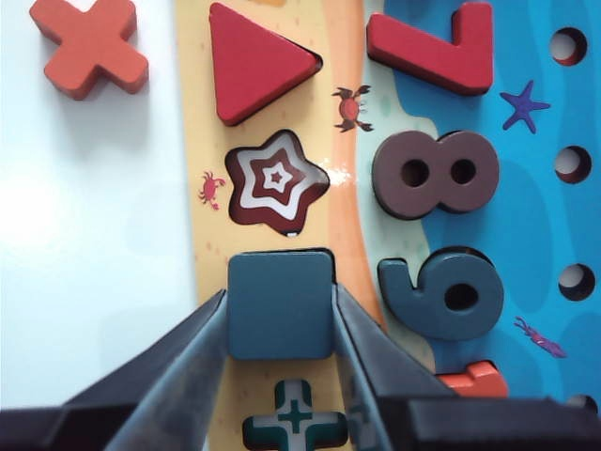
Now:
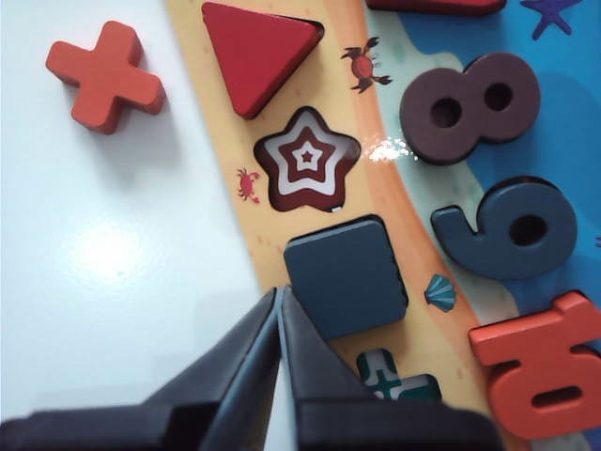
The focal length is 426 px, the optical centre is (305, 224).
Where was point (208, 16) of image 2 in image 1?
[214, 16]
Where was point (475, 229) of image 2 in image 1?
[415, 285]
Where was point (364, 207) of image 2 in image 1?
[320, 239]
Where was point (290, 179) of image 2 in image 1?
[254, 195]
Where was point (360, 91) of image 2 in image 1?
[341, 130]
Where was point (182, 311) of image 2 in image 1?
[107, 300]
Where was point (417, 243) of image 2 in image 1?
[360, 286]
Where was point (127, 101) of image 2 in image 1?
[107, 73]
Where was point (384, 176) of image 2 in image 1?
[345, 214]
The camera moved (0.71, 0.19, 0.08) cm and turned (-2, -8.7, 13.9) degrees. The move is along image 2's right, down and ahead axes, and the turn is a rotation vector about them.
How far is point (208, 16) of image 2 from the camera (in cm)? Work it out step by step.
In image 1: (214, 16)
Lens distortion: small
With the camera's turn undone = (214, 16) rotated by (2, 8.7, -13.9) degrees = (230, 24)
Shift in x = 230 - 208 = 22 px
Pixels from centre = 230 - 305 = -75 px
Depth = (focal length * move right - pixels from centre * move ahead) / shift = (426 * 0.71 - (-75) * 0.08) / 22 = (302.46 - (-6)) / 22 = 308.46 / 22 = 14.0 cm
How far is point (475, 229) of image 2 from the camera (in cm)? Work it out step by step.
In image 1: (415, 285)
Lens distortion: small
With the camera's turn undone = (415, 285) rotated by (2, 8.7, -13.9) degrees = (497, 235)
Shift in x = 497 - 475 = 22 px
Pixels from centre = 497 - 305 = 192 px
Depth = (focal length * move right - pixels from centre * move ahead) / shift = (426 * 0.71 - 192 * 0.08) / 22 = (302.46 - 15.36) / 22 = 287.1 / 22 = 13.1 cm
